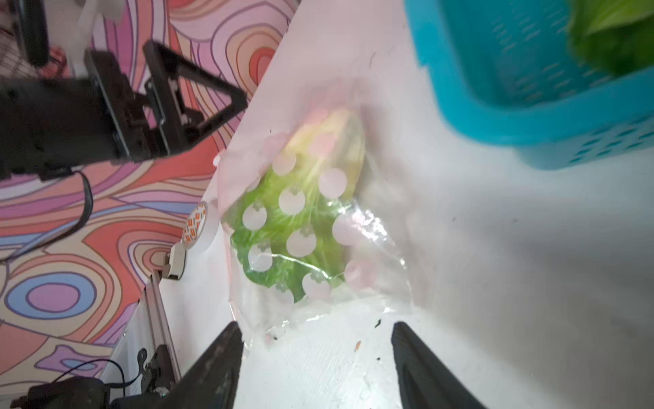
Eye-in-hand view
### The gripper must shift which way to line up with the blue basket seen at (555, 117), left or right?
I'm going with right.

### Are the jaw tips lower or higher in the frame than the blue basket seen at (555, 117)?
In the frame, the jaw tips appear lower than the blue basket seen at (555, 117).

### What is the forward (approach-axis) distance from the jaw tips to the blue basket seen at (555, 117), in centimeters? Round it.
2 cm more.

